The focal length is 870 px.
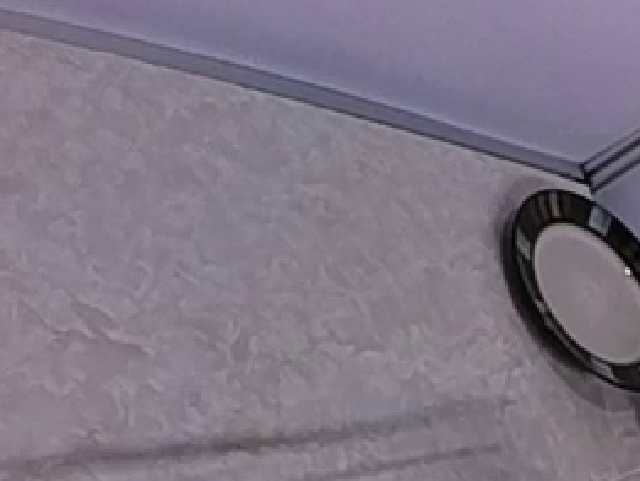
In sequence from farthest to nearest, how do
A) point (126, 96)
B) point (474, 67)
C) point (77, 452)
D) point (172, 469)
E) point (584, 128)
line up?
point (584, 128) > point (474, 67) > point (126, 96) > point (172, 469) > point (77, 452)

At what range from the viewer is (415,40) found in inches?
28.96

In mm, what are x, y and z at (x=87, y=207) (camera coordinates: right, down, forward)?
(-137, -20, 499)

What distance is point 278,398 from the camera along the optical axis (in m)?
0.519

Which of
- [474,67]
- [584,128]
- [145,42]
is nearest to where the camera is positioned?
[145,42]

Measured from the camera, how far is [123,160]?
1.759 feet

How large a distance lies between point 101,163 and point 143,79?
0.087m

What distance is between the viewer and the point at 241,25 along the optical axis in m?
0.656

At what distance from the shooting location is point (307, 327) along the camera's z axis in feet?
1.862

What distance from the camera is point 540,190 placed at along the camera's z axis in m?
0.894

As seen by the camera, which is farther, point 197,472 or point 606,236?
point 606,236

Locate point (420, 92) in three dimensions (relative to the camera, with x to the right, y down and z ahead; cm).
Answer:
(9.3, -14.1, 81.0)

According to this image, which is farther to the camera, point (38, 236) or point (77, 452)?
point (38, 236)

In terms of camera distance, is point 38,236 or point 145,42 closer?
point 38,236

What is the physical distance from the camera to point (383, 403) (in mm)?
574

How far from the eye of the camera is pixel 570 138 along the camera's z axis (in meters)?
0.981

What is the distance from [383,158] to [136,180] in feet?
0.836

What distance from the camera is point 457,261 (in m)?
0.720

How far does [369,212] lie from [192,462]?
0.281 meters

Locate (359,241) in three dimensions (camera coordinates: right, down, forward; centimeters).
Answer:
(2.9, 0.1, 64.8)

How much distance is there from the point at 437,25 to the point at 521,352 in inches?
11.30

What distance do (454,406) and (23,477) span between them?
33.8 cm

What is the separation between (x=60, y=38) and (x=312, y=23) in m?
0.204
